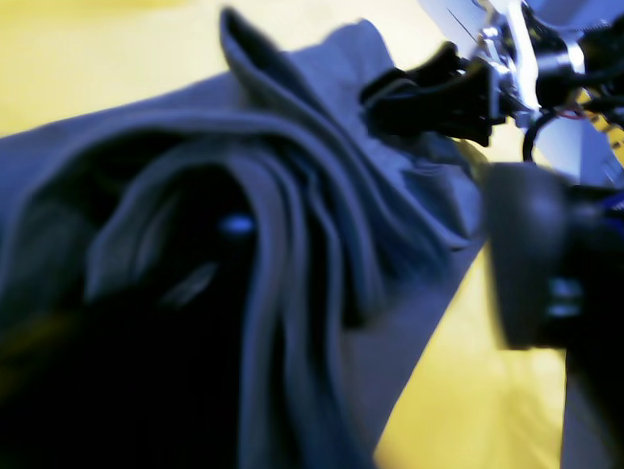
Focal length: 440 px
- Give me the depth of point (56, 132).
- Depth: 0.166 m.
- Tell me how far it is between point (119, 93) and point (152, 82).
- They're about 0.021 m apart.
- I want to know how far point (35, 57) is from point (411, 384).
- Roughly 0.232 m.
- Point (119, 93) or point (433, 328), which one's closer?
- Pretty sure it's point (119, 93).
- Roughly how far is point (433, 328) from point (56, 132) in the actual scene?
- Around 0.210 m.
